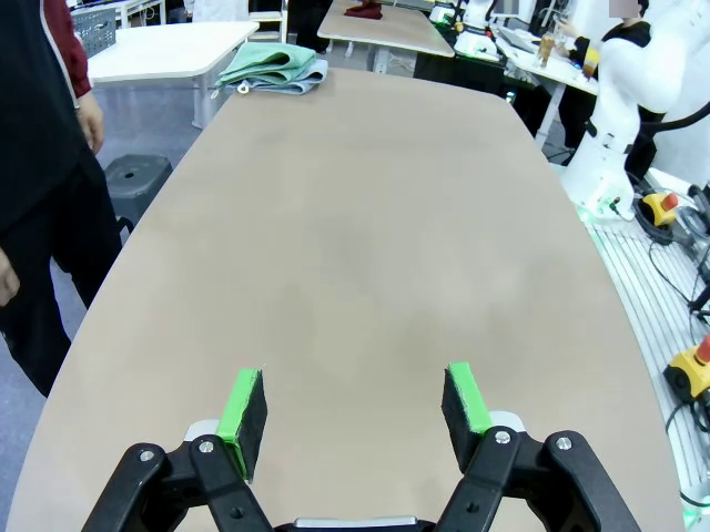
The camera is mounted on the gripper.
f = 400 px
Okay, point (x=217, y=201) versus the towels at (x=272, y=65): which one's closer to the camera? Answer: Point (x=217, y=201)
What's the distance from my viewpoint to point (x=140, y=494)? Answer: 78 millimetres
What's farther from the viewpoint: point (x=443, y=317) or point (x=375, y=507)? Answer: Point (x=443, y=317)
